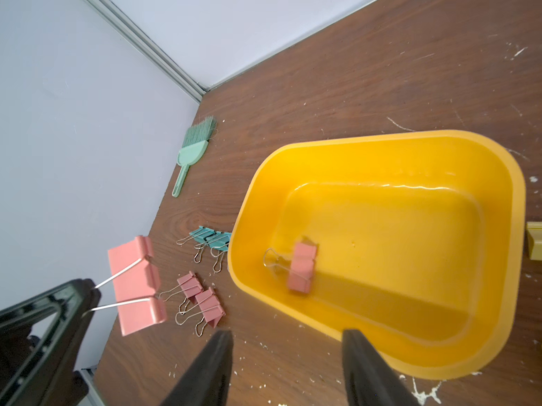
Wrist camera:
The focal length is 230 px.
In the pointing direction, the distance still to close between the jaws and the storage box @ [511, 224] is 6.1 centimetres.
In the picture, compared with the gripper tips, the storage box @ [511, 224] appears higher.
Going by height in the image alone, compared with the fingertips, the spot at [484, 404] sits lower.
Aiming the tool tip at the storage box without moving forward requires 14.0 centimetres to the right and 1.9 centimetres up.
